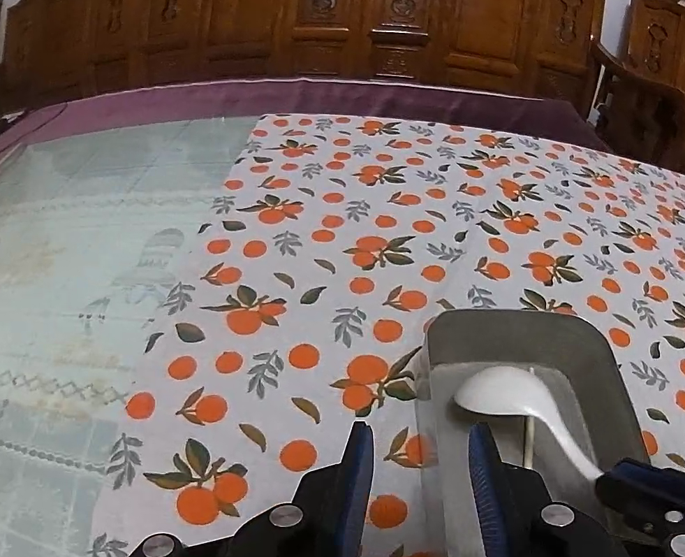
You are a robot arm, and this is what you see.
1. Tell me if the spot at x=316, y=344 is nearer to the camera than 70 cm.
Yes
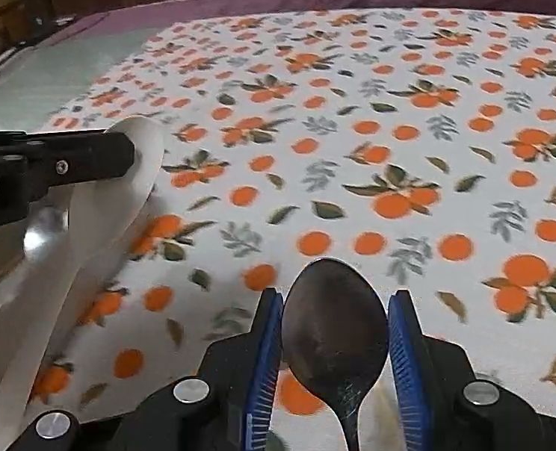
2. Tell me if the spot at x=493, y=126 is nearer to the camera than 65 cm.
Yes
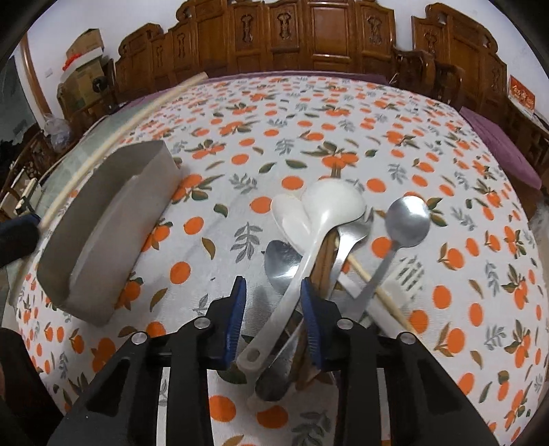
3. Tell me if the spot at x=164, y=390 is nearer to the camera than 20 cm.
Yes
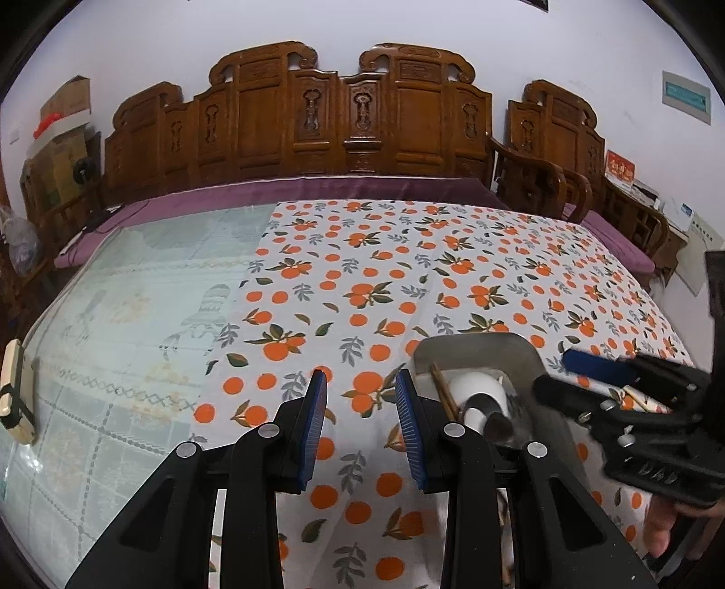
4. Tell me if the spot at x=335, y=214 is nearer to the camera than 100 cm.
Yes
